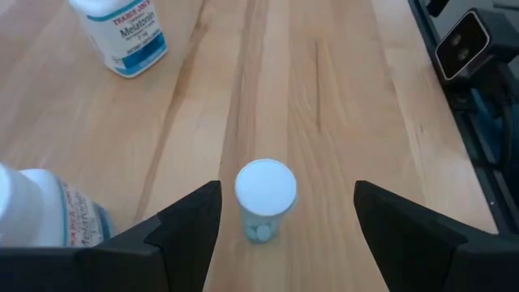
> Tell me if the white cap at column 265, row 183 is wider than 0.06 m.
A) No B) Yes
A
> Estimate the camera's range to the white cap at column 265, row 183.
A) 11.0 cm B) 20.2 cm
A
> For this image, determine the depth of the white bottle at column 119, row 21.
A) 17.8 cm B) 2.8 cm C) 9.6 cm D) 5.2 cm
A
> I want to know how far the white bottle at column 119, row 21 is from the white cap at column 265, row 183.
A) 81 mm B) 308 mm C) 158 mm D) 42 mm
C
